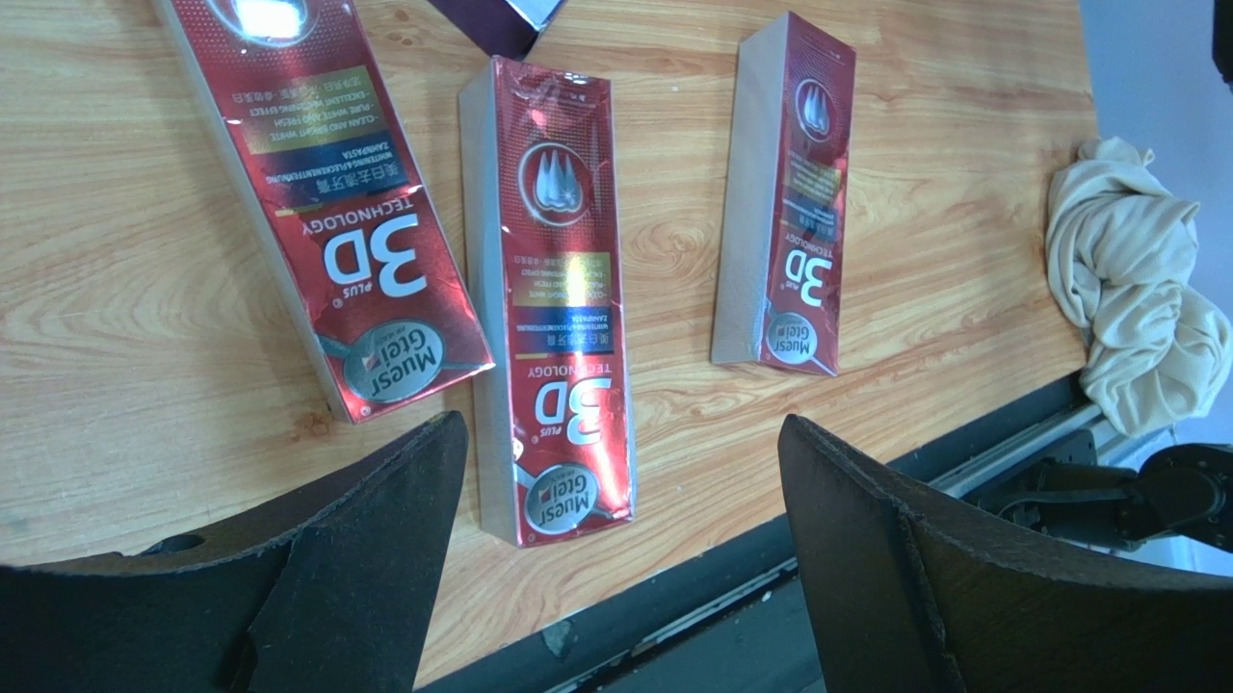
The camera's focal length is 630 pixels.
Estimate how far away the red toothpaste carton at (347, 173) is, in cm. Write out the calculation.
Physical size ≈ 5.7 cm
Edge pixels: (251, 215), (408, 148)
Apparent size = √((408 - 251)² + (215 - 148)²) = 171 px
Distance = focal length × physical size / apparent size = 630 × 5.7 / 171 = 21.0 cm
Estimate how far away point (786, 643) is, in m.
0.362
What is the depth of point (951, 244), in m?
0.478
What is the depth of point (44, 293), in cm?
20.1
